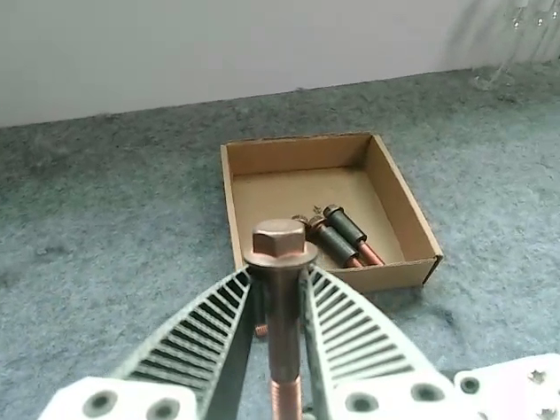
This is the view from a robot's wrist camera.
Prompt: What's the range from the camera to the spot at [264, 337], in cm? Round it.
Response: 29 centimetres

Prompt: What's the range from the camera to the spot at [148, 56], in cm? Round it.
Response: 44 centimetres

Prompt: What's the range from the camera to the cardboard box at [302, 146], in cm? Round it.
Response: 39 centimetres

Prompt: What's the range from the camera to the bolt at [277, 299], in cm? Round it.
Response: 12 centimetres

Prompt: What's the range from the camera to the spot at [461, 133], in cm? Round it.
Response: 47 centimetres

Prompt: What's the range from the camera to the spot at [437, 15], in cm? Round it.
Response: 52 centimetres

